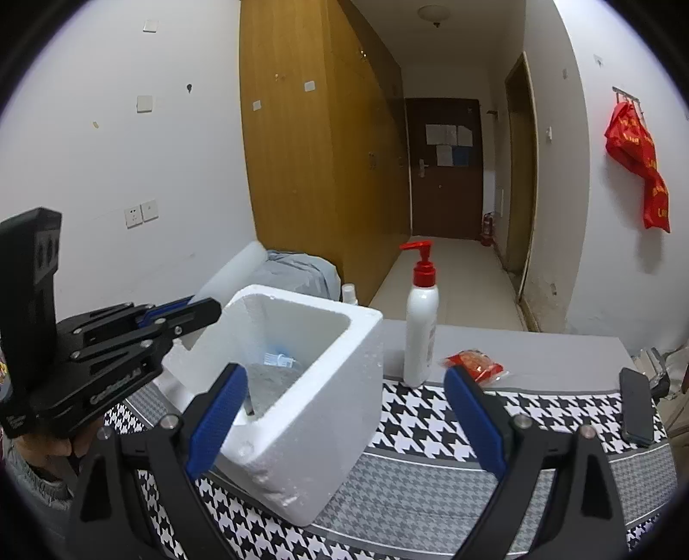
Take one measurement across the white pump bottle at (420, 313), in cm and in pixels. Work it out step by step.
Physical size ≈ 3.9 cm
Edge pixels: (405, 314), (437, 313)
Size in pixels = √((437 − 405)² + (314 − 313)²) = 32 px
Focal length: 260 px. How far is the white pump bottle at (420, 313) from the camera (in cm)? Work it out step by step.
Depth = focal length × physical size ÷ size in pixels = 260 × 3.9 ÷ 32 = 31.7 cm
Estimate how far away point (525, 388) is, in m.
0.306
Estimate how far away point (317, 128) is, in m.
1.186
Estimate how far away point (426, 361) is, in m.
0.335
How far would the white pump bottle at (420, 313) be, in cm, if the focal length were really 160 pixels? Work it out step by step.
Depth = focal length × physical size ÷ size in pixels = 160 × 3.9 ÷ 32 = 19.5 cm
